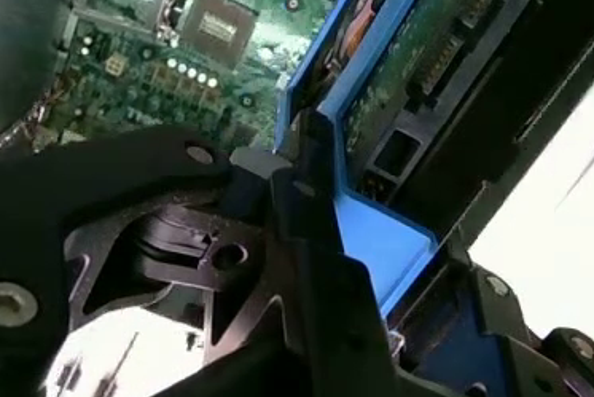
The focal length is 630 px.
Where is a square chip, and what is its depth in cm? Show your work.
Position in the image: (217, 31)
Endpoints: (188, 14), (248, 42)
Size in pixels = √((248 - 188)² + (42 - 14)²) = 66 px
Real size ≈ 4.2 cm
Distance = focal length · real size / size in pixels = 630 · 4.2 / 66 = 40.1 cm
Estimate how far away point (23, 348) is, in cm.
6.4
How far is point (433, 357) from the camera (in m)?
0.124
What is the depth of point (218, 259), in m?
0.112
